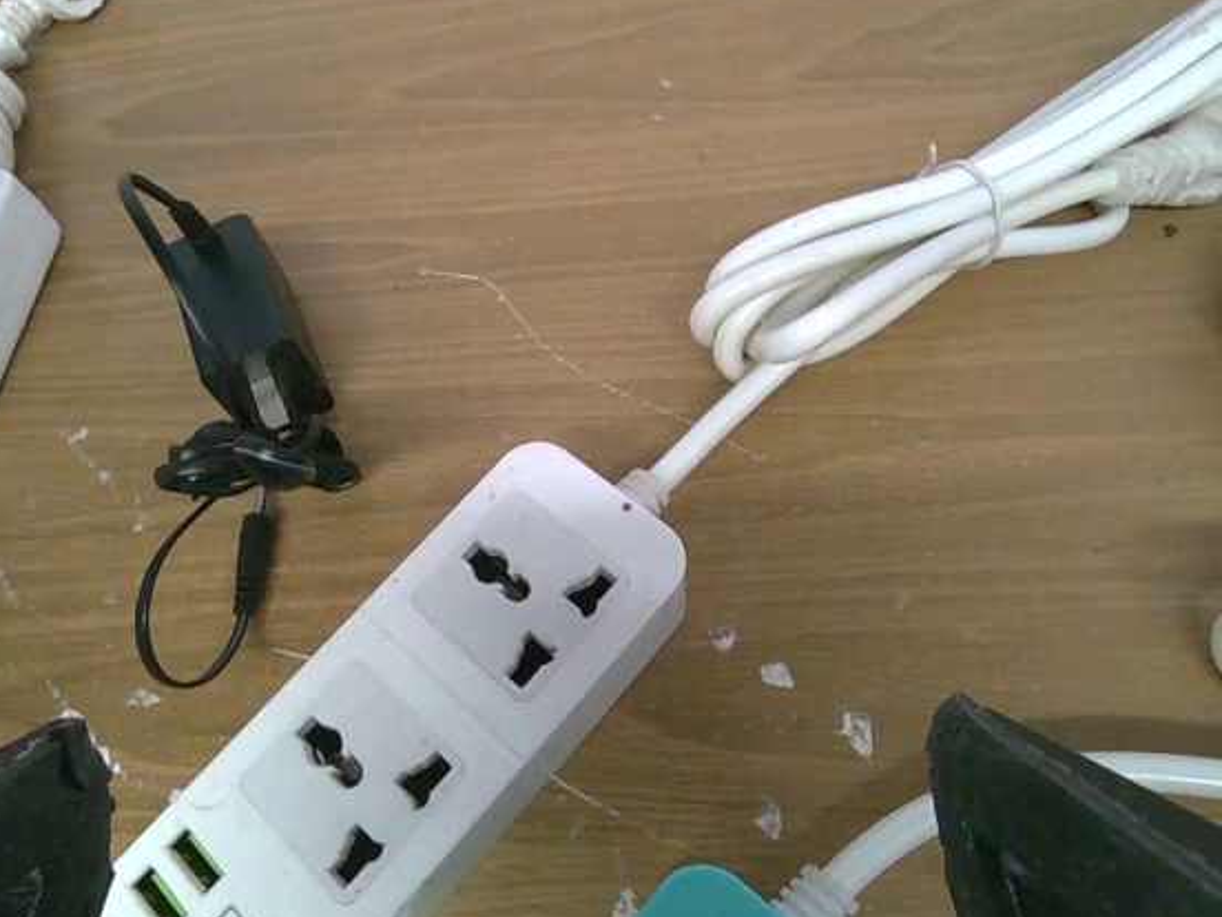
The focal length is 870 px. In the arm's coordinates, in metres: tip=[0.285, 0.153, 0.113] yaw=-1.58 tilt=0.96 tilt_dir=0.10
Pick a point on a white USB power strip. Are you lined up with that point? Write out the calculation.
White USB power strip: pixel (339, 820)
Spot straight below the gripper: (595, 847)
Error right in the image ≈ -0.047 m
Error up in the image ≈ 0.003 m
Image right, in the arm's axes = (cos(yaw), sin(yaw)) = (cos(-1.58), sin(-1.58)) = (-0.009, -1.000)
Image up, in the arm's axes = (-sin(yaw), cos(yaw)) = (1.000, -0.009)
Move = error right × image right + error up × image up = -0.047 × (-0.009, -1.000) + 0.003 × (1.000, -0.009) = (0.003, 0.047) m
Target = tip + move = (0.285, 0.153) + (0.003, 0.047) = (0.288, 0.200) m
Distance to move = √(0.003² + 0.047²) = 0.047 m
Lined up (within 0.02 m)? 0.047 ≥ 0.02, so no
